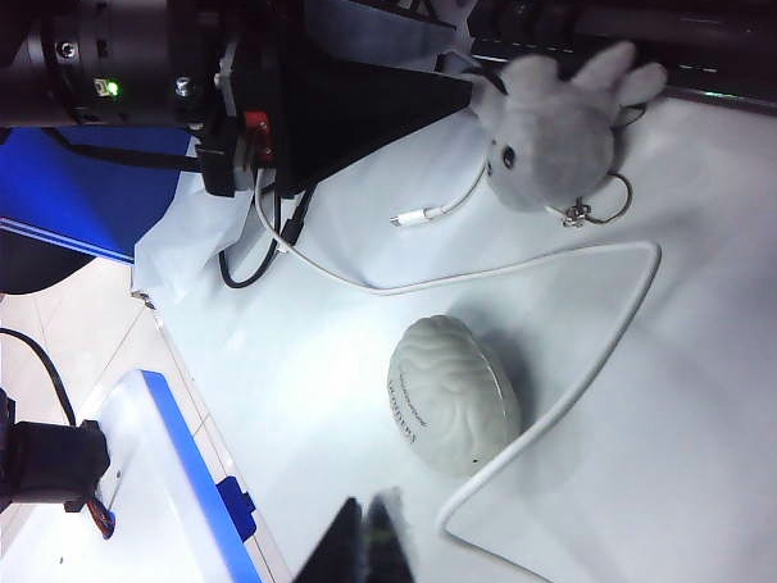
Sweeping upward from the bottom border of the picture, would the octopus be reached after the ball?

yes

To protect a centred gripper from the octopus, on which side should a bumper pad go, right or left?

right

